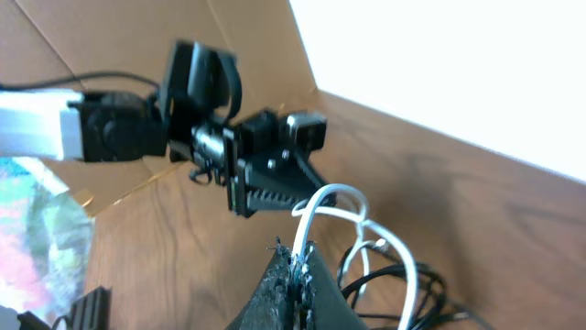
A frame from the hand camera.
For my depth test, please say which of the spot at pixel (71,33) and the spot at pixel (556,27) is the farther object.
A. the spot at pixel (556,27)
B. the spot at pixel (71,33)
B
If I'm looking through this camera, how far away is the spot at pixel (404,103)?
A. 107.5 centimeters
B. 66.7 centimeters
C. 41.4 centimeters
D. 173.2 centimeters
B
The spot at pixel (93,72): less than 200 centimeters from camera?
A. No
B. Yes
B
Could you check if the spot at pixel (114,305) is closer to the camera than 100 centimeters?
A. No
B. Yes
B
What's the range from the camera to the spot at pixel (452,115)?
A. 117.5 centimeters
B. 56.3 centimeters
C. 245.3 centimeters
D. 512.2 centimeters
B
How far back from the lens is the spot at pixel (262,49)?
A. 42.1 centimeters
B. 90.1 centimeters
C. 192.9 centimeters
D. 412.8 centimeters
B
